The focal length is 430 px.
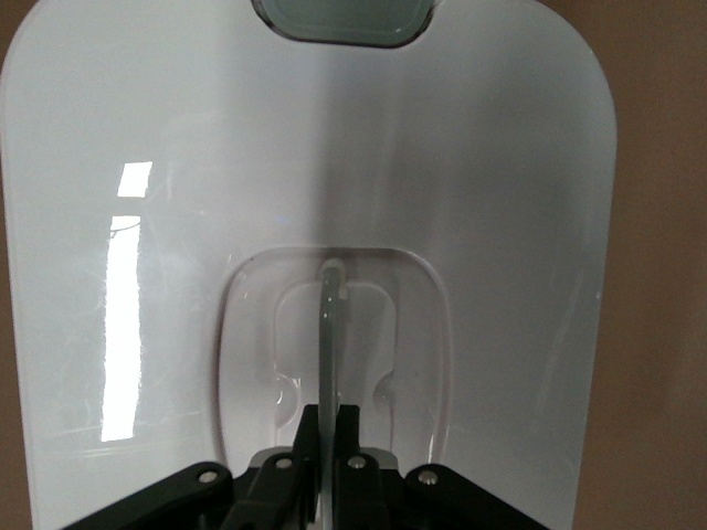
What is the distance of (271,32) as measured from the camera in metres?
0.15

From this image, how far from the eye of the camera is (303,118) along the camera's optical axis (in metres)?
0.16

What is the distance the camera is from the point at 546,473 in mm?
203

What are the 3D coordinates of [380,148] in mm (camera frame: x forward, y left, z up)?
(164, -9, 47)

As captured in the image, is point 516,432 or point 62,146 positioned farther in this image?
point 516,432

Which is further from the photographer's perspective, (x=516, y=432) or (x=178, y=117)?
(x=516, y=432)

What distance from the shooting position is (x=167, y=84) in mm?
149

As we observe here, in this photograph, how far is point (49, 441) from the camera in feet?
0.55

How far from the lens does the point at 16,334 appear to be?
0.16 m

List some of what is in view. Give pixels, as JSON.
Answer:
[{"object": "clear handle", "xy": [328, 320]}]

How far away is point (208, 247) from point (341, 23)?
0.10 m

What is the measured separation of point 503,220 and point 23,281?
0.18 m

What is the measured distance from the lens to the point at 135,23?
0.475ft

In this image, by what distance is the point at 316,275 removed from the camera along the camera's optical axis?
0.560 feet

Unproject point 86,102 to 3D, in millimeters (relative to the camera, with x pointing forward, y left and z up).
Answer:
(147, 94, 58)

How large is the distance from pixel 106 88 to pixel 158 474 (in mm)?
151

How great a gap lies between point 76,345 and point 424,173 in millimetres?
150
